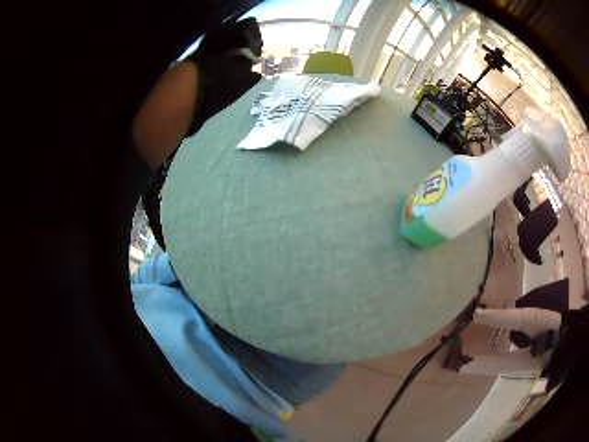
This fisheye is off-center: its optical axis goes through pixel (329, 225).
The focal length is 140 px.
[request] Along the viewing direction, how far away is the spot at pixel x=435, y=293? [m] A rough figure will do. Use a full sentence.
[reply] The camera is separated from the spot at pixel x=435, y=293 by 0.17 m.
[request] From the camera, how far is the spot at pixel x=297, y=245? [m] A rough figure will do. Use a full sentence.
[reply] The spot at pixel x=297, y=245 lies at roughly 0.16 m from the camera.
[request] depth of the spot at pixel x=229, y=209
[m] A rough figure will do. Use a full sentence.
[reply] The distance from the camera to the spot at pixel x=229, y=209 is 0.16 m.
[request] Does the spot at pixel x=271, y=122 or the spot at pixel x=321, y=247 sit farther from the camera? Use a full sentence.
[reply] Between the spot at pixel x=271, y=122 and the spot at pixel x=321, y=247, the more distant from the lens is the spot at pixel x=271, y=122.
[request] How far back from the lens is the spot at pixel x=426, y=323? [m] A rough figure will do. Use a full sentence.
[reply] The distance from the camera to the spot at pixel x=426, y=323 is 0.15 m.
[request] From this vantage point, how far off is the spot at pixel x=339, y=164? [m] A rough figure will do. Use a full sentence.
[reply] The spot at pixel x=339, y=164 has a depth from the camera of 0.21 m.
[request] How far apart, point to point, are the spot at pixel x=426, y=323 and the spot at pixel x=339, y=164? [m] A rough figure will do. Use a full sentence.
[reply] The Euclidean distance from the spot at pixel x=426, y=323 to the spot at pixel x=339, y=164 measures 0.28 m.
